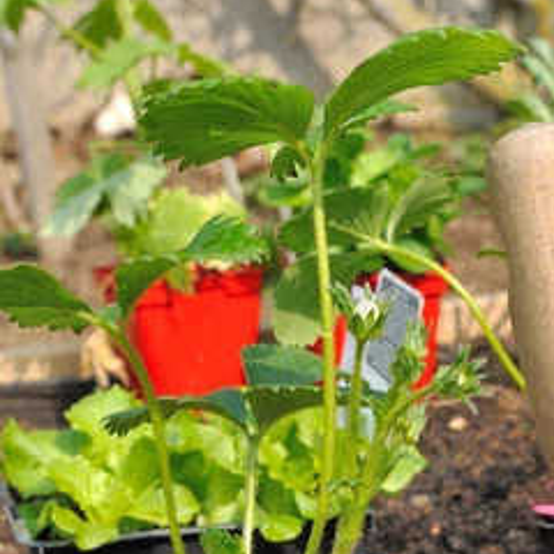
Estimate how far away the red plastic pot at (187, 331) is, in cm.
92.4
